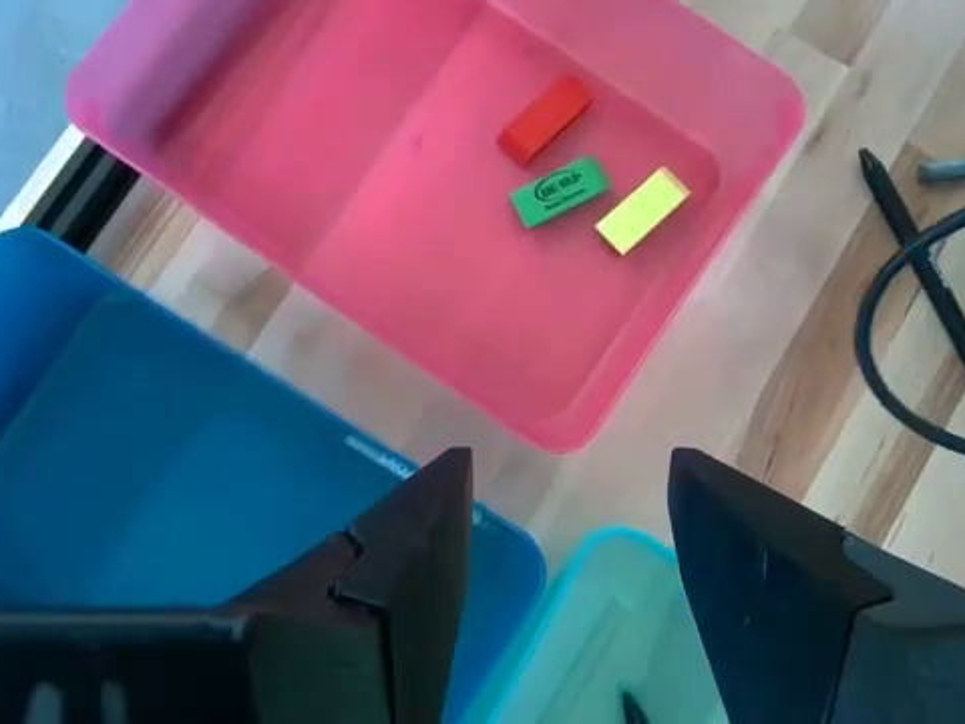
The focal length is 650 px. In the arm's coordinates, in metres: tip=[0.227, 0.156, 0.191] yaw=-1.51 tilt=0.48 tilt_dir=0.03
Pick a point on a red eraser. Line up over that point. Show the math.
Red eraser: pixel (551, 111)
Where the gripper would land: (539, 464)
Gap right in the picture: about 0.007 m
Gap up in the picture: about 0.174 m
Picture right, in the arm's axes = (cos(yaw), sin(yaw)) = (cos(-1.51), sin(-1.51)) = (0.061, -0.998)
Picture up, in the arm's axes = (-sin(yaw), cos(yaw)) = (0.998, 0.061)
Move = gap right * picture right + gap up * picture up = 0.007 * (0.061, -0.998) + 0.174 * (0.998, 0.061) = (0.174, 0.004) m
Target = tip + move = (0.227, 0.156) + (0.174, 0.004) = (0.401, 0.160) m
Distance to move = sqrt(0.174^2 + 0.004^2) = 0.174 m
Lined up already (within 0.02 m)? 0.174 >= 0.02, so no
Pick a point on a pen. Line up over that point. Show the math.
Pen: pixel (963, 332)
Where the gripper would land: (539, 464)
Gap right in the picture: about 0.211 m
Gap up in the picture: about 0.064 m
Picture right, in the arm's axes = (cos(yaw), sin(yaw)) = (cos(-1.51), sin(-1.51)) = (0.061, -0.998)
Picture up, in the arm's axes = (-sin(yaw), cos(yaw)) = (0.998, 0.061)
Move = gap right * picture right + gap up * picture up = 0.211 * (0.061, -0.998) + 0.064 * (0.998, 0.061) = (0.077, -0.207) m
Target = tip + move = (0.227, 0.156) + (0.077, -0.207) = (0.304, -0.051) m
Distance to move = sqrt(0.077^2 + (-0.207)^2) = 0.221 m
Lined up already (within 0.02 m)? 0.221 >= 0.02, so no
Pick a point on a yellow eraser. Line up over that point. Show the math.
Yellow eraser: pixel (654, 200)
Where the gripper would land: (539, 464)
Gap right in the picture: about 0.057 m
Gap up in the picture: about 0.130 m
Picture right, in the arm's axes = (cos(yaw), sin(yaw)) = (cos(-1.51), sin(-1.51)) = (0.061, -0.998)
Picture up, in the arm's axes = (-sin(yaw), cos(yaw)) = (0.998, 0.061)
Move = gap right * picture right + gap up * picture up = 0.057 * (0.061, -0.998) + 0.130 * (0.998, 0.061) = (0.133, -0.049) m
Target = tip + move = (0.227, 0.156) + (0.133, -0.049) = (0.360, 0.107) m
Distance to move = sqrt(0.133^2 + (-0.049)^2) = 0.142 m
Lined up already (within 0.02 m)? 0.142 >= 0.02, so no
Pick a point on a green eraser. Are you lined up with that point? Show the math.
Green eraser: pixel (573, 184)
Where the gripper would land: (539, 464)
Gap right in the picture: about 0.017 m
Gap up in the picture: about 0.137 m
Picture right, in the arm's axes = (cos(yaw), sin(yaw)) = (cos(-1.51), sin(-1.51)) = (0.061, -0.998)
Picture up, in the arm's axes = (-sin(yaw), cos(yaw)) = (0.998, 0.061)
Move = gap right * picture right + gap up * picture up = 0.017 * (0.061, -0.998) + 0.137 * (0.998, 0.061) = (0.138, -0.009) m
Target = tip + move = (0.227, 0.156) + (0.138, -0.009) = (0.365, 0.147) m
Distance to move = sqrt(0.138^2 + (-0.009)^2) = 0.138 m
Lined up (within 0.02 m)? 0.138 >= 0.02, so no
